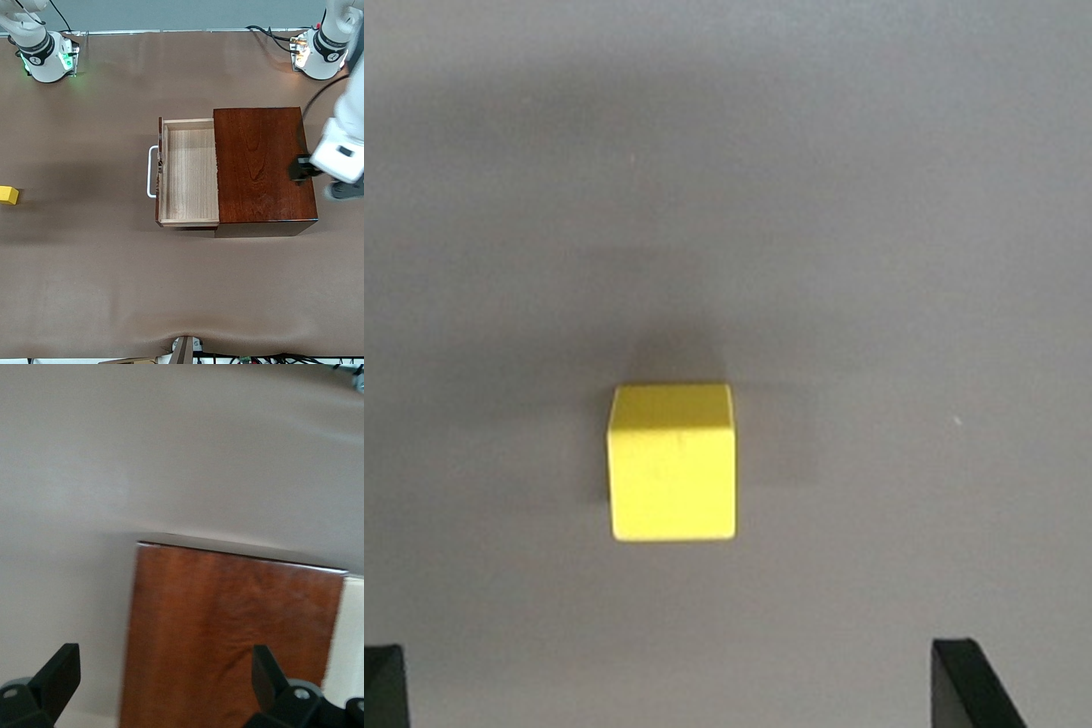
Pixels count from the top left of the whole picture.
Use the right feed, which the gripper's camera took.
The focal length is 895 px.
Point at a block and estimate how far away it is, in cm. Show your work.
Location: (671, 459)
Endpoints: (671, 383), (671, 540)
Size in pixels = 540 - 383 = 157 px
Physical size: about 6.5 cm
Depth = focal length * physical size / size in pixels = 895 * 6.5 / 157 = 37.1 cm
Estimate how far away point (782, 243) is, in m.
0.366
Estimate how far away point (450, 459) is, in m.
0.394
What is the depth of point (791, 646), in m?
0.433
